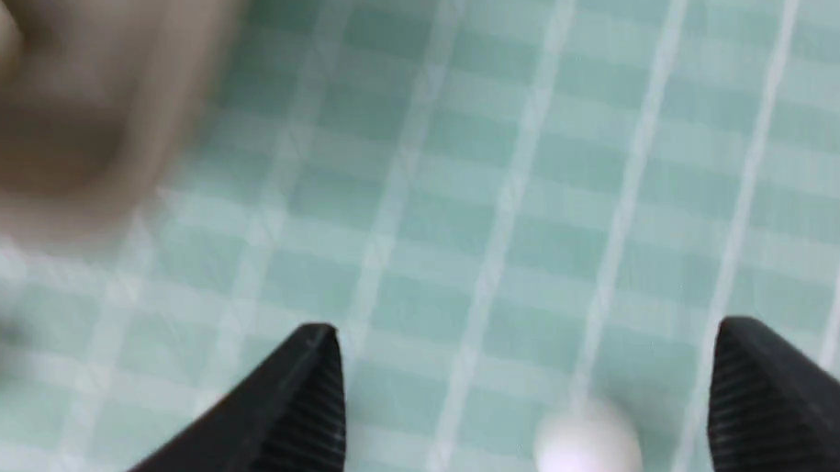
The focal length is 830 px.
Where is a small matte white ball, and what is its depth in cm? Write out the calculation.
Pixel: (587, 445)
Edges: (535, 436), (639, 436)
Span in the image = 639 − 535 = 104 px
Physical span ≈ 4.3 cm
Distance from the camera = focal length × physical span / span in the image = 830 × 4.3 / 104 = 34.3 cm
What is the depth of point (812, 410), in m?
0.087
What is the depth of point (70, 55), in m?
0.365
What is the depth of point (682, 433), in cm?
34.7
